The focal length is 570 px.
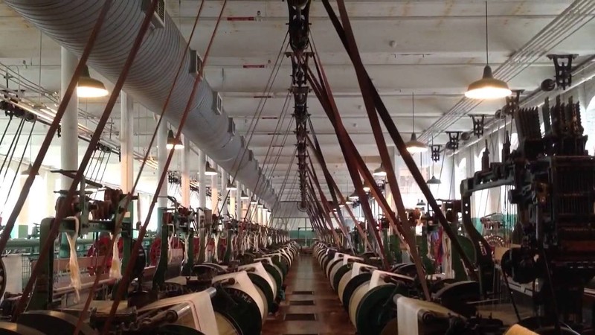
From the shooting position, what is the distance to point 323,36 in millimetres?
9641

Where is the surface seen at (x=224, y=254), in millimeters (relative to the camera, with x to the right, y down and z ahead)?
(-1358, 1623, 10758)

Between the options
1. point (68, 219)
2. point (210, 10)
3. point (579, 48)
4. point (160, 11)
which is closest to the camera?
point (68, 219)

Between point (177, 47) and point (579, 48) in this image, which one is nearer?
point (177, 47)

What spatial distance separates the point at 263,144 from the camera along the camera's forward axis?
20.1 m

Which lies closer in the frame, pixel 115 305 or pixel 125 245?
pixel 115 305

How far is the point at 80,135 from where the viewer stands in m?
13.9

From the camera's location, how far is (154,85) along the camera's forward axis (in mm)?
6699

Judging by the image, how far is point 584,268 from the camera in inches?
116

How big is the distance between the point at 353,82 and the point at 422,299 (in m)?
8.22

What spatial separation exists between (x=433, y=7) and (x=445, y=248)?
3713 mm

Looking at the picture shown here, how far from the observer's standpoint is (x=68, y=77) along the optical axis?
8.65 m

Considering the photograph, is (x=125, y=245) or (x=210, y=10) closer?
(x=125, y=245)

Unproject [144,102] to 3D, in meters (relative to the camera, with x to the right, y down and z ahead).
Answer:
(-2.01, -0.86, 7.55)

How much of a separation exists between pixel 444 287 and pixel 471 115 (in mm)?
12289

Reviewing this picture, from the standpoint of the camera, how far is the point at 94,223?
4891mm

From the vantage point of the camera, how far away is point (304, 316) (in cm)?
959

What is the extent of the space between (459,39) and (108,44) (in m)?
6.53

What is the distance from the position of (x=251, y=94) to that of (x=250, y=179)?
6.78 meters

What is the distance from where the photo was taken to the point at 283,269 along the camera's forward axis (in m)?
12.1

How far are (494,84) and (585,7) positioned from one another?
176 centimetres

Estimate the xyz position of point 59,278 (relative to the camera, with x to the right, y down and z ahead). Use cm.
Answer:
(-324, 152, 784)

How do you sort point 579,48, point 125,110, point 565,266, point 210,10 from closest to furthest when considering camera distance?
point 565,266
point 210,10
point 579,48
point 125,110
